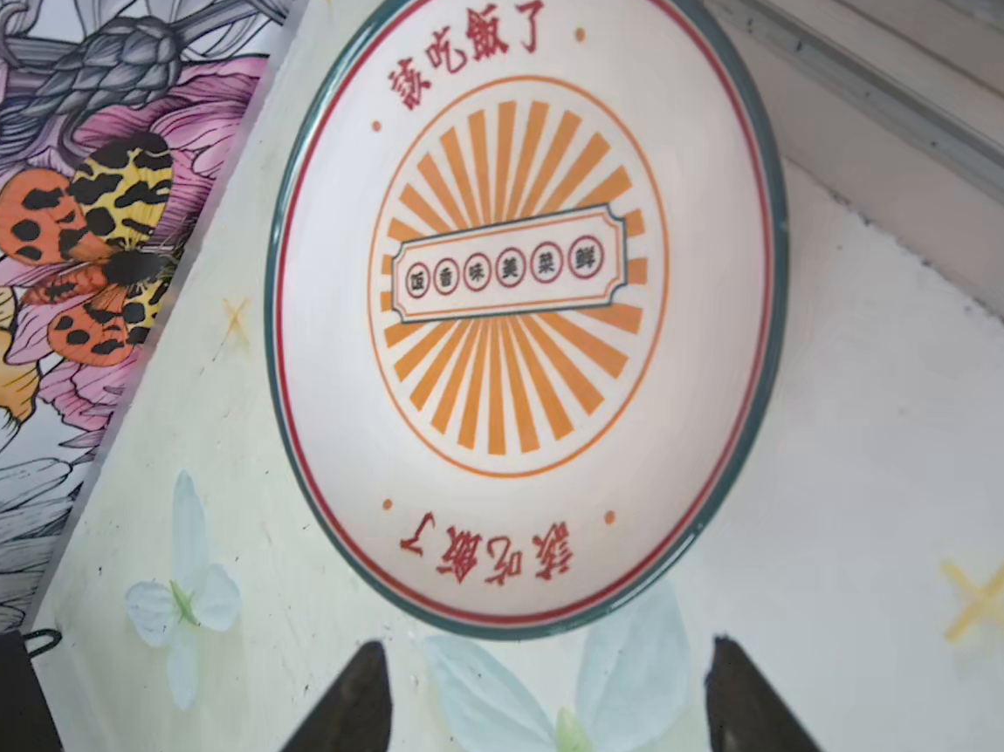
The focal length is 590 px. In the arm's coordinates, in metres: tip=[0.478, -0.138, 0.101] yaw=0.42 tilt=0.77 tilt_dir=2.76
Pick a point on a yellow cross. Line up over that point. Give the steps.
Yellow cross: at (984, 601)
Going straight down, the gripper lands at: (674, 571)
Gap right in the image ≈ 0.063 m
Gap up in the image ≈ -0.002 m
Image right, in the arm's axes = (cos(yaw), sin(yaw)) = (cos(0.42), sin(0.42)) = (0.913, 0.408)
Image up, in the arm's axes = (-sin(yaw), cos(yaw)) = (-0.408, 0.913)
Move = gap right × image right + gap up × image up = 0.063 × (0.913, 0.408) + (-0.002) × (-0.408, 0.913) = (0.058, 0.024) m
Target = tip + move = (0.478, -0.138) + (0.058, 0.024) = (0.536, -0.114) m
Length of the move = √(0.058² + 0.024²) = 0.063 m
Already lined up (within 0.02 m)? 0.063 ≥ 0.02, so no
